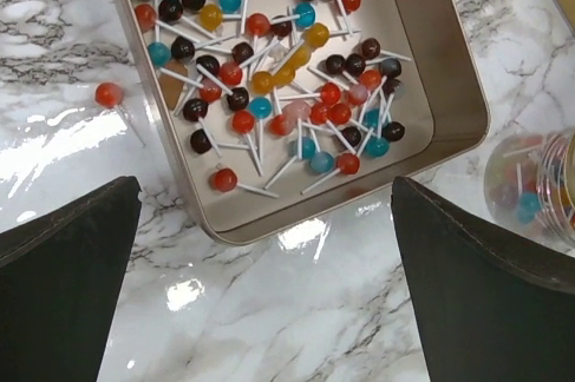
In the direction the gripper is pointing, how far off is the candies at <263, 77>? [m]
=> About 0.127m.
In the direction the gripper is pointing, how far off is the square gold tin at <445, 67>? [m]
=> About 0.143m.
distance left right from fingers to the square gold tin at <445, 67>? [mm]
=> Right by 114mm.
